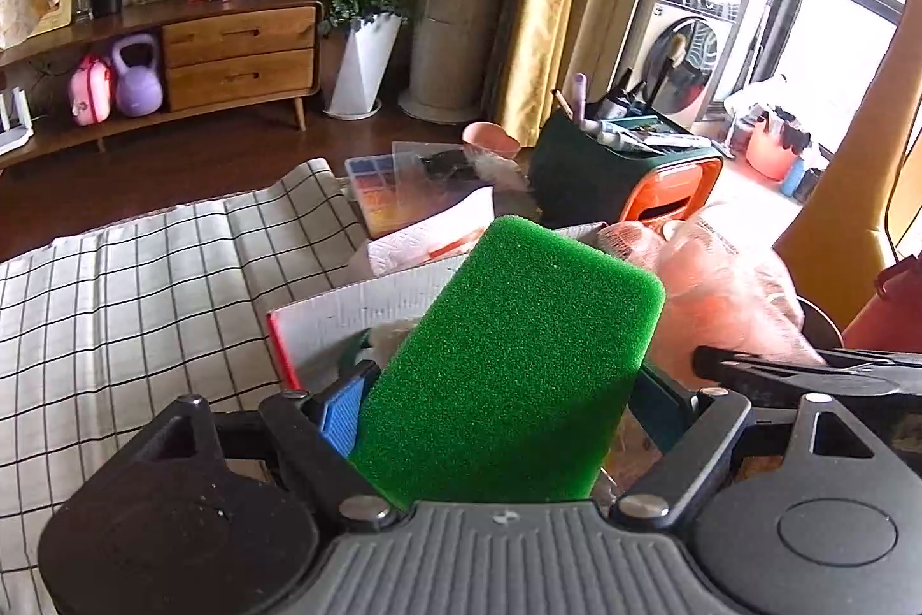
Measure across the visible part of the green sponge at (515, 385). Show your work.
True size ≈ 6.2 cm
Opposite edges: (406, 339), (616, 428)
Size in the image = √((616 − 406)² + (428 − 339)²) = 228 px
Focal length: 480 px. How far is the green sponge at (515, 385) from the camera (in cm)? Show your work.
Depth = focal length × true size ÷ size in the image = 480 × 6.2 ÷ 228 = 13.1 cm
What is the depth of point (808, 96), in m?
2.20
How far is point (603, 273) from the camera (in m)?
0.14
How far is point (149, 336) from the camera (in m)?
0.32
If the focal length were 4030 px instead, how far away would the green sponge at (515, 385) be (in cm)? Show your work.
Depth = focal length × true size ÷ size in the image = 4030 × 6.2 ÷ 228 = 109.6 cm
